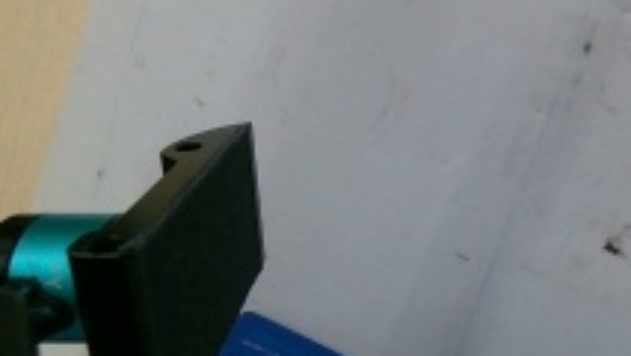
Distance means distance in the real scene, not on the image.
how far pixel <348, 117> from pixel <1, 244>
About 187 mm
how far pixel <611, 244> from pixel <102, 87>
About 227 mm
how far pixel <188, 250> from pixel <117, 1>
About 239 mm
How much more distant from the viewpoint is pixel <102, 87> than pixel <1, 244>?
About 218 mm
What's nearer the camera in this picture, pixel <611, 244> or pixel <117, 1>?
Pixel <611, 244>
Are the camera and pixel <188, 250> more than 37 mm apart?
Yes
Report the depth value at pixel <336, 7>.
About 261 mm
